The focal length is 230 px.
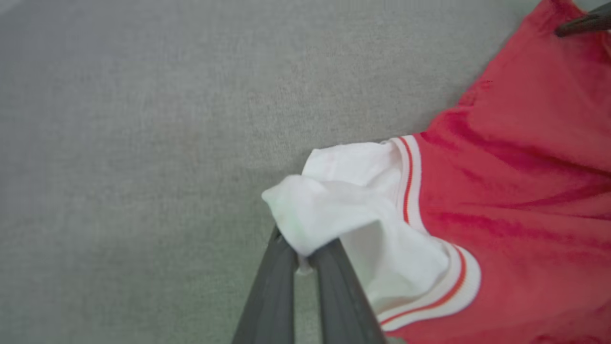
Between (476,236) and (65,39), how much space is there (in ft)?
1.253

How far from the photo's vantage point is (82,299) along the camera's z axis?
12.8 cm

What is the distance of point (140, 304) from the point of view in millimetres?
129

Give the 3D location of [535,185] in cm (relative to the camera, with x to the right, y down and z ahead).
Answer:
(15.3, 1.5, 15.0)

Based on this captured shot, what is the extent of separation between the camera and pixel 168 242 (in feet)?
0.460

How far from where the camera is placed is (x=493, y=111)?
0.542ft

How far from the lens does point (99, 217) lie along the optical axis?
145mm

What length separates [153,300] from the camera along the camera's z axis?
0.426 feet

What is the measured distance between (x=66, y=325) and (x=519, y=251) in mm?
274

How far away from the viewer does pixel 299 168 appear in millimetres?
157

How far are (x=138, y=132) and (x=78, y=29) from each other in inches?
6.19

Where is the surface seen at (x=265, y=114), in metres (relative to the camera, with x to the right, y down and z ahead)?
(-0.030, -0.035, 0.171)

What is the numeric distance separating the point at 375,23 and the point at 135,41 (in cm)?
21.3

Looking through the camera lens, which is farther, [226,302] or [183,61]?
[183,61]

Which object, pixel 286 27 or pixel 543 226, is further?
pixel 286 27

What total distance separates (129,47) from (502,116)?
30.6cm

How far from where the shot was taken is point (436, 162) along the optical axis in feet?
0.496

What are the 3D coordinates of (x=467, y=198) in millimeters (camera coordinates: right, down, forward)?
(103, 24, 147)

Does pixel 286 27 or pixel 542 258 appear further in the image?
pixel 286 27

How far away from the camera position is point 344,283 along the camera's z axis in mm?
61

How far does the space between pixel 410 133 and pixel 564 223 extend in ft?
0.360
